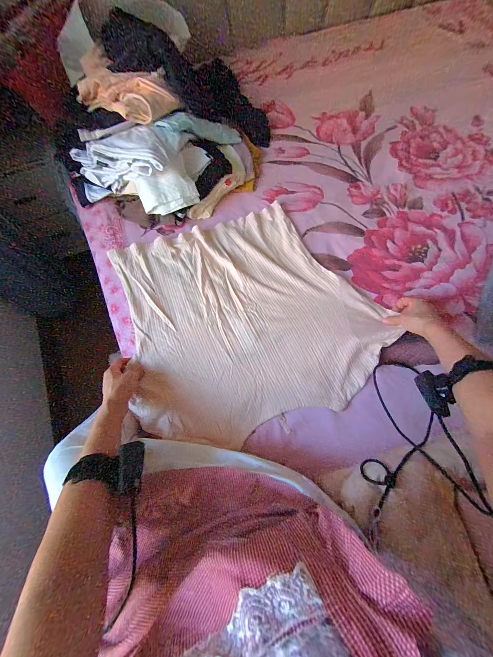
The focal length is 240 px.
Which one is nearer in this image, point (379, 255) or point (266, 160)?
point (379, 255)

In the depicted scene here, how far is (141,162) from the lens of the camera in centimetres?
58.8

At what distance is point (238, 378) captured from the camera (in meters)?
0.551

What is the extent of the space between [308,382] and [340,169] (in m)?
0.668

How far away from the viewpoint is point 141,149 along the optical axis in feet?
1.908

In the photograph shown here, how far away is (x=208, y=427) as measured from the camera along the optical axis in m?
0.532

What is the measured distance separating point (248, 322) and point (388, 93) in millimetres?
1022

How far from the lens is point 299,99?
0.846 metres

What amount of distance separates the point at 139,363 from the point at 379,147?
0.959 metres

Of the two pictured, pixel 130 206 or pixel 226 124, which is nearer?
pixel 130 206

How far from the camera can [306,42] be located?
2.902 feet

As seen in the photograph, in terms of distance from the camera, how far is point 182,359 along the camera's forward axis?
1.854 feet

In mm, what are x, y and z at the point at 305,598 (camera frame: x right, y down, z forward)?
(44, 200, 181)

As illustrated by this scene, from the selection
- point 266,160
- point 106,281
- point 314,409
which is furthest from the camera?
point 266,160

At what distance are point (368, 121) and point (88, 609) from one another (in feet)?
4.212

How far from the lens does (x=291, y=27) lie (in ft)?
2.878

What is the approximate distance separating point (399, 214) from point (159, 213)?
2.194 ft

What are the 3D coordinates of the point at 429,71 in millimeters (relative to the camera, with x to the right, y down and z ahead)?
(707, -992, 946)

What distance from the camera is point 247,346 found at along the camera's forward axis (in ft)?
1.874

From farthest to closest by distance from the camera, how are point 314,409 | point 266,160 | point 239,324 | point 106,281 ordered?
1. point 266,160
2. point 106,281
3. point 239,324
4. point 314,409

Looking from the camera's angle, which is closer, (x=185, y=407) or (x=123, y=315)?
(x=185, y=407)

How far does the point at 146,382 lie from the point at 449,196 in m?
0.988

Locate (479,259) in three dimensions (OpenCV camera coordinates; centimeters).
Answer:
(61.7, -18.2, 64.6)
